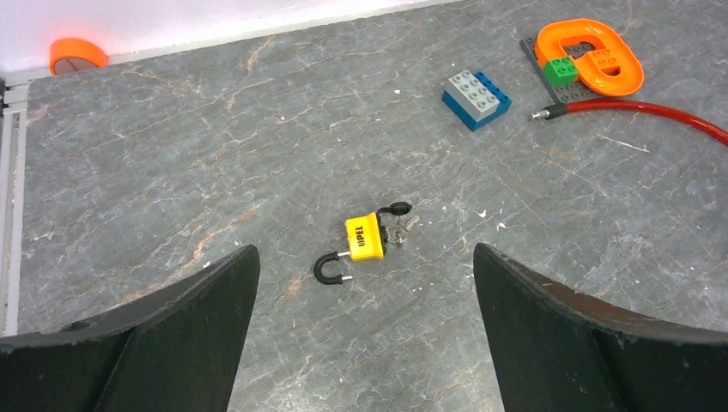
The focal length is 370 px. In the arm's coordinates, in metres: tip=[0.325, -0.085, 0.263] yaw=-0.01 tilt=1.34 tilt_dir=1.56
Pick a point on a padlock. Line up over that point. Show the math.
Padlock: at (365, 229)
Going straight down, the gripper lands at: (358, 335)
Error right in the picture: about 0.006 m
Error up in the picture: about 0.103 m
Picture right, in the arm's axes = (cos(yaw), sin(yaw)) = (cos(-0.01), sin(-0.01)) = (1.000, -0.010)
Picture up, in the arm's axes = (-sin(yaw), cos(yaw)) = (0.010, 1.000)
Move = error right * picture right + error up * picture up = 0.006 * (1.000, -0.010) + 0.103 * (0.010, 1.000) = (0.007, 0.103) m
New position = tip + move = (0.325, -0.085) + (0.007, 0.103) = (0.332, 0.018) m
Length of the move = sqrt(0.007^2 + 0.103^2) = 0.103 m
Lined up already (within 0.02 m)? 0.103 >= 0.02, so no
